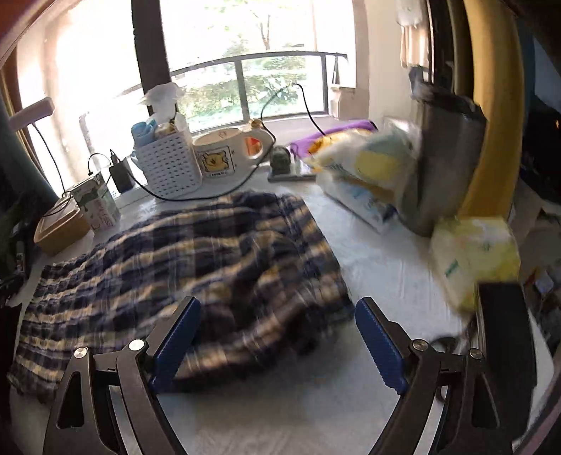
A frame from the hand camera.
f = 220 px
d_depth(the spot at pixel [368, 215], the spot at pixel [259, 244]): 67mm
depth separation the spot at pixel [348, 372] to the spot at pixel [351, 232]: 112mm
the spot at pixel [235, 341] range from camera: 125mm
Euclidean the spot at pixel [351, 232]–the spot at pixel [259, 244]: 117mm
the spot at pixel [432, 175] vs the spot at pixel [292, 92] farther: the spot at pixel [292, 92]
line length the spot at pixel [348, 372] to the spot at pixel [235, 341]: 86mm
